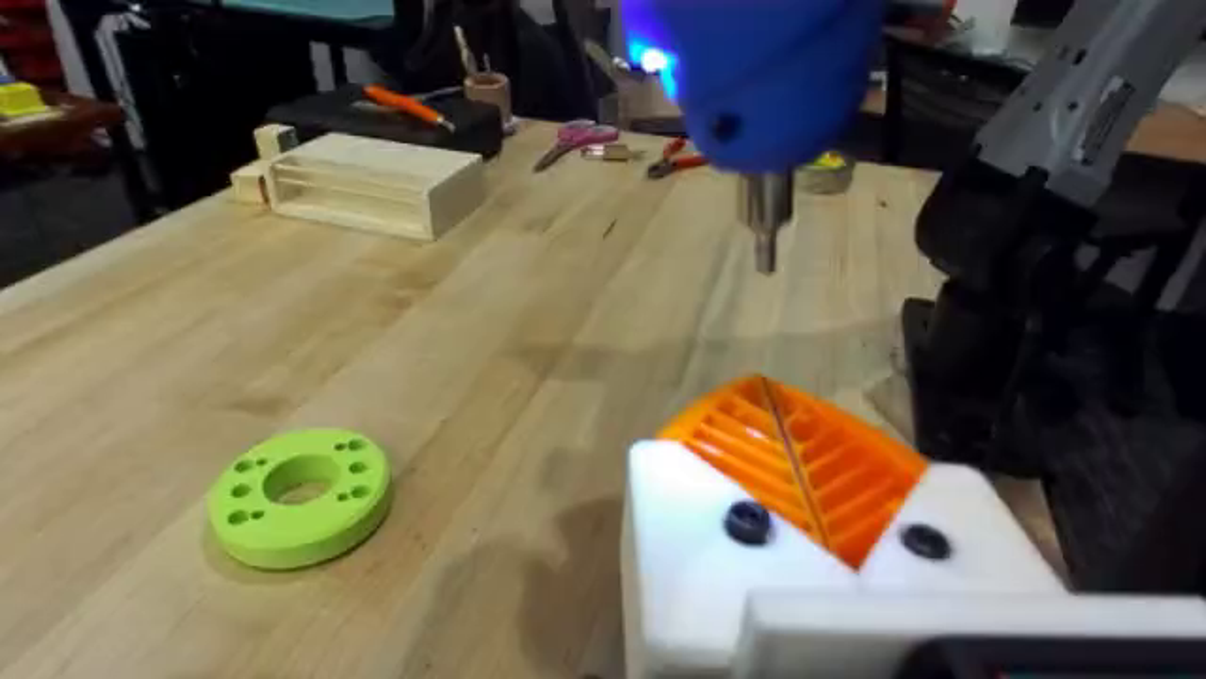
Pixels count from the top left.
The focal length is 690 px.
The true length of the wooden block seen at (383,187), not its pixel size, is 21.0 centimeters.
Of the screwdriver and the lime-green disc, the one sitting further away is the screwdriver.
